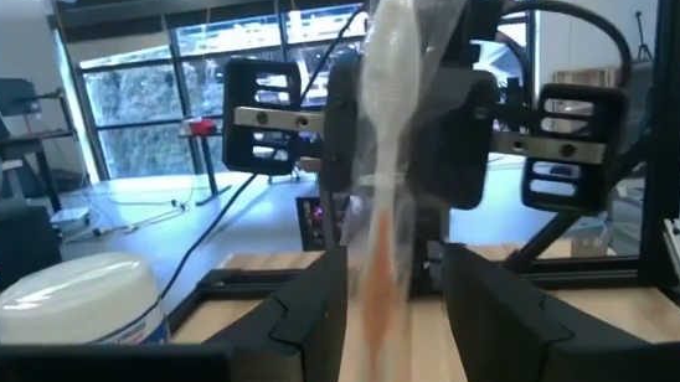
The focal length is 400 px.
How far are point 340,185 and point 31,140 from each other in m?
4.670

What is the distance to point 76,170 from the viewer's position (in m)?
4.871

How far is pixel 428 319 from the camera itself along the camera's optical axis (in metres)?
0.568

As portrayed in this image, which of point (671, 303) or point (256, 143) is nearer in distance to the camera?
point (256, 143)

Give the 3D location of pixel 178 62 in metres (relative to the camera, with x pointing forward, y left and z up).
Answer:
(4.756, 1.878, 1.495)

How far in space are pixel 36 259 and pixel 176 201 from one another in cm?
156.2

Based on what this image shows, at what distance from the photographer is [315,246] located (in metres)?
2.442

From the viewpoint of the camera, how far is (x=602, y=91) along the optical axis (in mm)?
171

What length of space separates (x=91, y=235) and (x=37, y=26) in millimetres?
2514

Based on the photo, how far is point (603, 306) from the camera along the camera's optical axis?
540 mm

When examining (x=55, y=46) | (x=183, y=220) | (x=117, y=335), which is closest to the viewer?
(x=117, y=335)

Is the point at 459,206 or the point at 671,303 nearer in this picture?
the point at 459,206

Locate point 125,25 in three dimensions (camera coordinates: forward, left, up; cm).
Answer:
(473.1, 246.3, 191.2)

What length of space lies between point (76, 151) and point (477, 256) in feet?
18.823

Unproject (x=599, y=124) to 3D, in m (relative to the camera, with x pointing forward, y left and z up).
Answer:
(0.175, -0.118, 0.030)

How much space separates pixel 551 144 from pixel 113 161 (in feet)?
19.346

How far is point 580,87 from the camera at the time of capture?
0.167 metres

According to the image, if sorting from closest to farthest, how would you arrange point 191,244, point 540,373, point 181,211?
point 540,373 < point 191,244 < point 181,211

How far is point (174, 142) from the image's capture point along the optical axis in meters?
5.042

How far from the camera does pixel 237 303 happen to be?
0.687 meters

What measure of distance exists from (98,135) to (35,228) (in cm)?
223.3

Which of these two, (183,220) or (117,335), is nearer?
(117,335)

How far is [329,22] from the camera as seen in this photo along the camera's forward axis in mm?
4319
